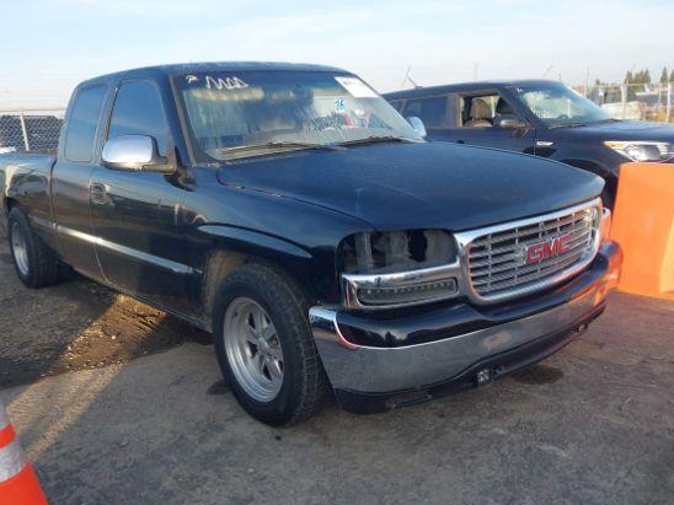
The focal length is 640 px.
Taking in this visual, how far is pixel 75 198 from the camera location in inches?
182

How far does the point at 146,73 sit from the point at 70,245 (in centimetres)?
163

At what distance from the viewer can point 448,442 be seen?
119 inches

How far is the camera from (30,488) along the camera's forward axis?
7.99 feet

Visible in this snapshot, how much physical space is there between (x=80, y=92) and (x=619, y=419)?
436 centimetres

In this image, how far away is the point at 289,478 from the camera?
2.81m

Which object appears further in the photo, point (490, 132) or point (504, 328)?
point (490, 132)

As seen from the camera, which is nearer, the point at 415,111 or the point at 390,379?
the point at 390,379

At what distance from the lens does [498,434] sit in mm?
3063

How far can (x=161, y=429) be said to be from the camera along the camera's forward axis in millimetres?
3305

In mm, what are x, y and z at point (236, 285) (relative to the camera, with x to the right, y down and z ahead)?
(-487, 161, 3111)

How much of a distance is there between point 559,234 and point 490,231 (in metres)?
0.56

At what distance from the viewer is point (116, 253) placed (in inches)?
167

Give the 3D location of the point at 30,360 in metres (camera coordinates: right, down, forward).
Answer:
(-2.09, 0.74, 4.35)

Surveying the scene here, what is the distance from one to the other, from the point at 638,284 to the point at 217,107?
11.3 ft

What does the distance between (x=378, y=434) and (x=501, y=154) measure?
1737 mm

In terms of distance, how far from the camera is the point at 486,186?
119 inches

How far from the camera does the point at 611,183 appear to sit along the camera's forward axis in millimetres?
6589

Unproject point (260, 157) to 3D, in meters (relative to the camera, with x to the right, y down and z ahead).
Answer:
(-0.43, -0.53, 3.56)

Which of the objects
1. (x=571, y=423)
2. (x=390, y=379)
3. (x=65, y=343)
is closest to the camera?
(x=390, y=379)

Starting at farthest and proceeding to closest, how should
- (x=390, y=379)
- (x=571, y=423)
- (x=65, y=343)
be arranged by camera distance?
(x=65, y=343)
(x=571, y=423)
(x=390, y=379)

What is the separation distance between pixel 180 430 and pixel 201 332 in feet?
5.01

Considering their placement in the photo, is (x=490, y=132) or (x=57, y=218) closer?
(x=57, y=218)
